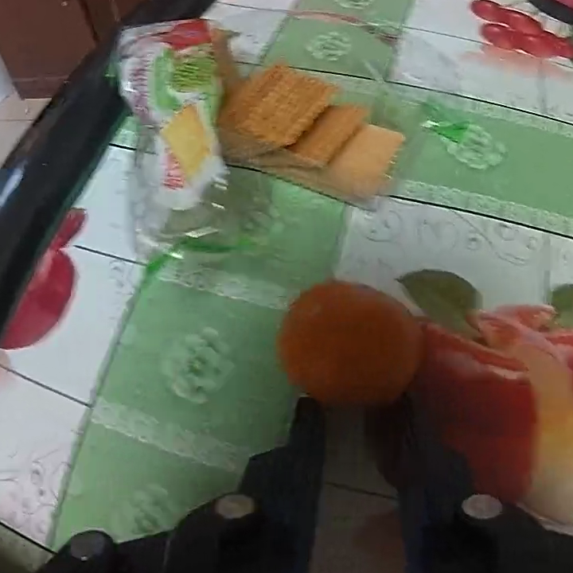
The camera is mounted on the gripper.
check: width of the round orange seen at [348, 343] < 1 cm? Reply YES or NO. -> NO
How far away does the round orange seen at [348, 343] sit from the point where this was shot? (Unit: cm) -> 11.5 cm
